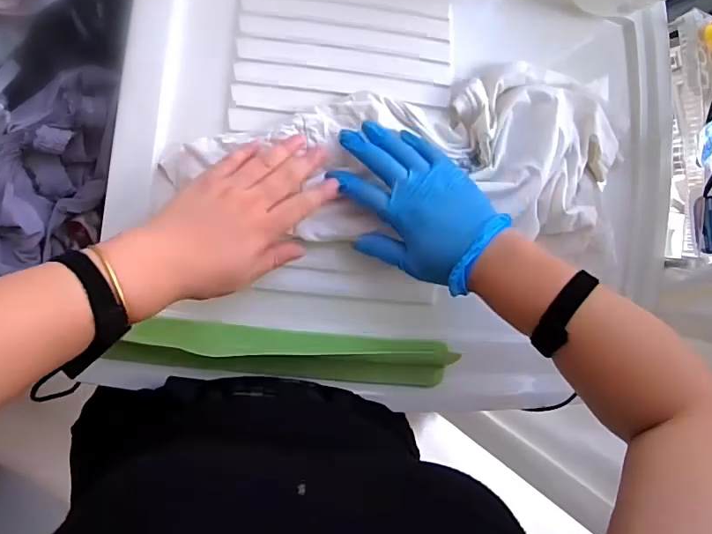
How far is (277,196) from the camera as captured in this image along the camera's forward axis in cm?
45.2

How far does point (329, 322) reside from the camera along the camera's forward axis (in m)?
0.50

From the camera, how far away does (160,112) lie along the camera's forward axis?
0.48 m

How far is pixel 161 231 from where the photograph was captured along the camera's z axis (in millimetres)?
392

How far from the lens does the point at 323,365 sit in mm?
519

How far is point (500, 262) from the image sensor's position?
457mm

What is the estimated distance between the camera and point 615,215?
63.3 cm

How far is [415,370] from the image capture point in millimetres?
558

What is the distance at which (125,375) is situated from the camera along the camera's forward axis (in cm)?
51.5
